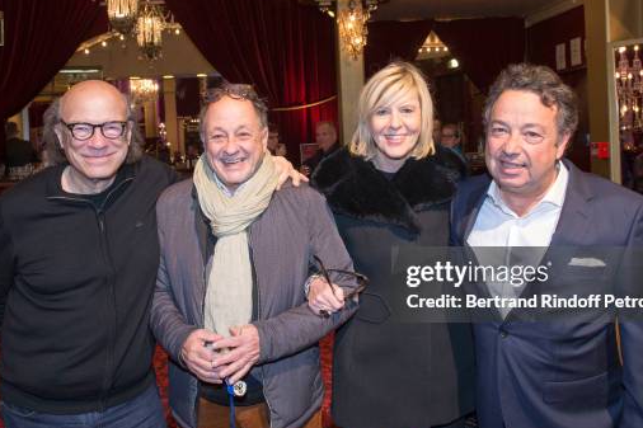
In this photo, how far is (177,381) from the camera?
1994mm

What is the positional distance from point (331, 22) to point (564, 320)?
838cm

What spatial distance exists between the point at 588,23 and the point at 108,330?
3.47 m

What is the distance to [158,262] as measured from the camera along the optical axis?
6.50 feet

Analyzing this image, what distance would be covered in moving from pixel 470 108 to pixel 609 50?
8.55 meters

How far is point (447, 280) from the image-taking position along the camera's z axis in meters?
2.06

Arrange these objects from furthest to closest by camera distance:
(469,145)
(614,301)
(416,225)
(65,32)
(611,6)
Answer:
(469,145)
(65,32)
(611,6)
(416,225)
(614,301)

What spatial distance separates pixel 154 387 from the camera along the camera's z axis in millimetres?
2075

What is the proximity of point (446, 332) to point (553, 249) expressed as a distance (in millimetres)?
493

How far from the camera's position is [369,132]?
7.47ft

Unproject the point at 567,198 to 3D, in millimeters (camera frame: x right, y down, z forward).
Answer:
(648, -40, 1807)

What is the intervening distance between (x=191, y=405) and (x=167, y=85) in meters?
11.6

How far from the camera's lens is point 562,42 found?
1040cm

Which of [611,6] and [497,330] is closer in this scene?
[497,330]

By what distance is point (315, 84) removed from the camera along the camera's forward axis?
372 inches

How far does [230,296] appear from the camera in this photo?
1.92 m

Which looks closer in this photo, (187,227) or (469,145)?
(187,227)

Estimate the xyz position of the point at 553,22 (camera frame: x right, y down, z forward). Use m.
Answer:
(3.64, -3.01, 10.69)

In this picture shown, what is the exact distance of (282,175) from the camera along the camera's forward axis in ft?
6.82

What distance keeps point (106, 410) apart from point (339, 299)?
0.72m

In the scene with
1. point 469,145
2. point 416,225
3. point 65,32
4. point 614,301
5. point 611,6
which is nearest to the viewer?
point 614,301

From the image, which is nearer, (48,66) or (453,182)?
(453,182)

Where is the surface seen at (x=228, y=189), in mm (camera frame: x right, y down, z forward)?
(-276, -72, 2026)
